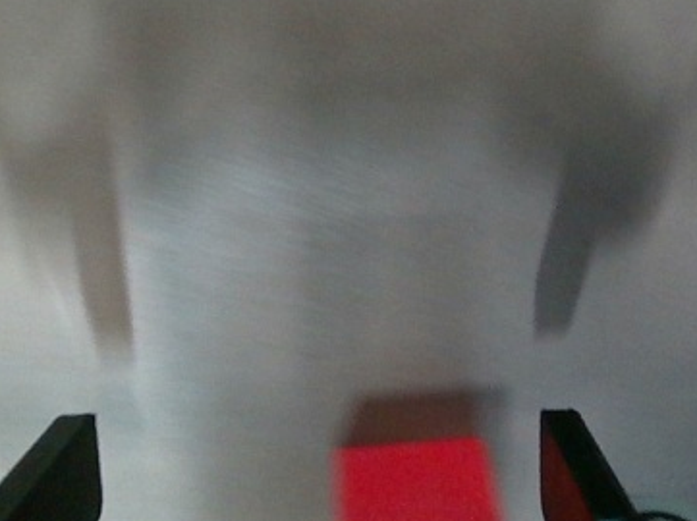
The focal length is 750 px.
(1) In the left-right direction, how far is the red cube located at <414, 518> from the fingers in cm? Leave out the unit. Use signs: + is right.
Solution: +2.0
(2) Depth reading at the red cube located at <414, 518> in cm? Leave out the unit.
Solution: 16.1
(3) From the hand camera, give the red cube located at <414, 518>'s vertical offset from the gripper centerline. Answer in cm. Leave out the unit. Count up as positive.
Solution: -1.9
